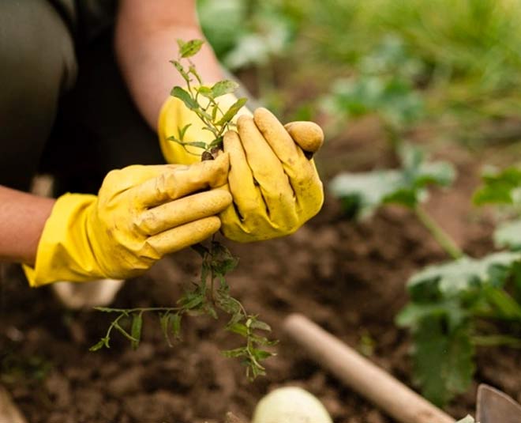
Prompt: Roughly how far is the plant stem located at 438,233 from the leafy green plant located at 211,253 in the actual scene in cm? Roughly is fine. Say it as you would aloud.
Response: Fifty-three centimetres

Prompt: Roughly how far is the glove cuff located at 65,244 from the green leaf located at 391,184 in the actual scene in cm? Roughly is fine. Say it as you would aloud.
Response: Sixty centimetres

Prompt: Roughly how far is the yellow rubber glove located at 130,222 from the point at 453,322 in the actual scene in cm? Roughly is fine. Say it as you would aloud.
Response: Fifty centimetres

Prompt: Roughly how far is the point at 102,221 from the point at 73,177 in the actual scene in cm? Roughly is fine. Say it as you would aloud.
Response: Forty-nine centimetres

Prompt: Ranking the plant stem located at 438,233 and the leafy green plant located at 211,253 by distance from the camera, which comes out farther?
Response: The plant stem

Prompt: What's the camera depth reading for the yellow rubber glove located at 130,222 in cm? Roughly is fine. Say it as you would aloud.
Response: One hundred twenty centimetres

Prompt: Quick one: depth of the green leaf located at 391,184 in cm? Roughly is fine. Say it as you would aloud.
Response: One hundred seventy centimetres

